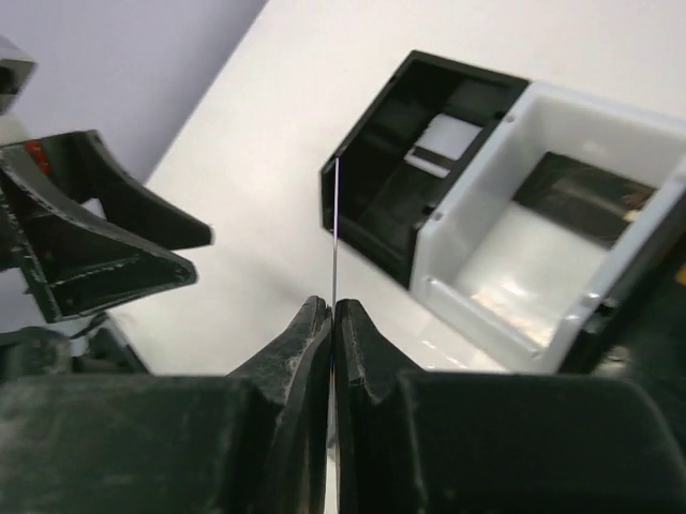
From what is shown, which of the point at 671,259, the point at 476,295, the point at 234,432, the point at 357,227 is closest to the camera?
the point at 234,432

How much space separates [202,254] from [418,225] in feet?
1.090

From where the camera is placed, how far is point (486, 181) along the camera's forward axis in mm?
313

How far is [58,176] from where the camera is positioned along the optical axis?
27.6 centimetres

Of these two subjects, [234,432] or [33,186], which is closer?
[234,432]

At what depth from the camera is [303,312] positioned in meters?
0.121

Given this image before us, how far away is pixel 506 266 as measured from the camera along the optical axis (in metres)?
0.344

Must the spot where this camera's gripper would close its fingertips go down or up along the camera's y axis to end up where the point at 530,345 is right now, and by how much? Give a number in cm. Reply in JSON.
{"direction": "down", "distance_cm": 4.2}

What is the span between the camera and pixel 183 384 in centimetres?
3.3

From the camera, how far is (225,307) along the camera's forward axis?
487 mm

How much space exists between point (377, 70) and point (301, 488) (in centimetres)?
51.3

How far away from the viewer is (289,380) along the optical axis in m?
0.074

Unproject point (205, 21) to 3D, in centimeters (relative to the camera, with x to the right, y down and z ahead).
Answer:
(-22.7, -39.1, 70.2)

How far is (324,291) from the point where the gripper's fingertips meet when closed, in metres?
0.278

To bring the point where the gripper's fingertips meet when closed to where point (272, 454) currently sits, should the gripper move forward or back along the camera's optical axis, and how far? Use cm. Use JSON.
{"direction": "back", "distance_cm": 10.3}

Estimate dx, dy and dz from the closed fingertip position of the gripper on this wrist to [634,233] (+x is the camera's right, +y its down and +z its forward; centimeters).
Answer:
(17.2, -3.0, 9.1)

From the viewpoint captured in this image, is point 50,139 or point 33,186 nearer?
point 33,186

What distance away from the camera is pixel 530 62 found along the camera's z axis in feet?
1.329

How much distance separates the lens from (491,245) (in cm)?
35.6

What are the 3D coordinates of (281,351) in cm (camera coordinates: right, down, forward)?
(-1.3, 2.1, 9.1)

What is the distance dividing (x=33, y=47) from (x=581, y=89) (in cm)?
67.3

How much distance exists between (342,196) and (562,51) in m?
0.247

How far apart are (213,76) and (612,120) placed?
0.668 m

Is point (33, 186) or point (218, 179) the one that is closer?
point (33, 186)

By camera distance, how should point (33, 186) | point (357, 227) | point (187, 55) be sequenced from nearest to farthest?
point (33, 186) → point (357, 227) → point (187, 55)

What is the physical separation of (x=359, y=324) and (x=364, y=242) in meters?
0.270

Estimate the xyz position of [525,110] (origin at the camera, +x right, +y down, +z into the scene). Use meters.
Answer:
(0.134, -0.103, 0.301)
